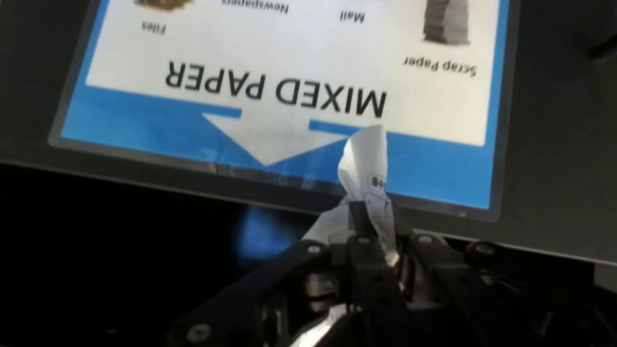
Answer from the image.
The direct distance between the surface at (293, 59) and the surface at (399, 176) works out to 4.1 inches.
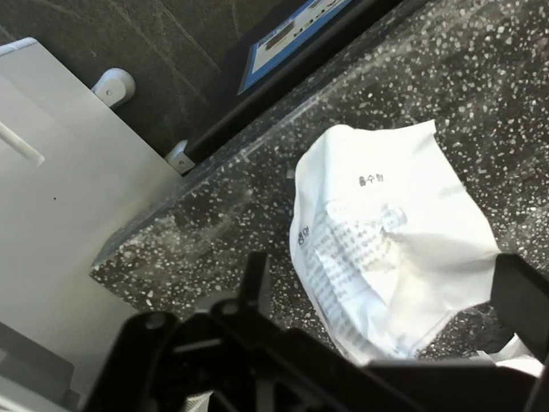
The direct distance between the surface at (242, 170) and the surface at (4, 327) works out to 13.1 inches.
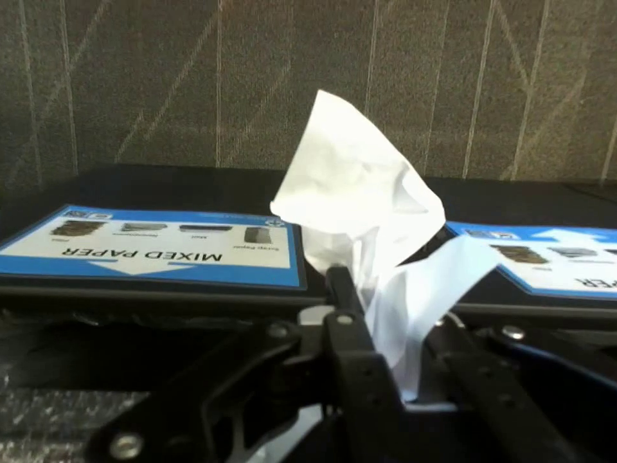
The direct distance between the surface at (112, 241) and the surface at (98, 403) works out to 11.1 inches.
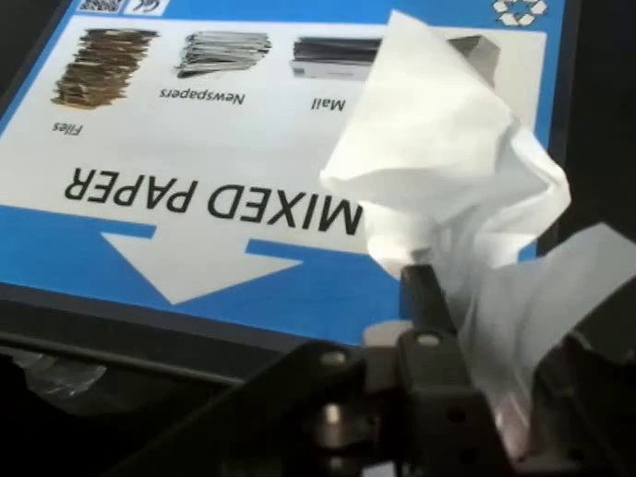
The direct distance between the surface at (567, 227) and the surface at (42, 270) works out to 8.9 inches.
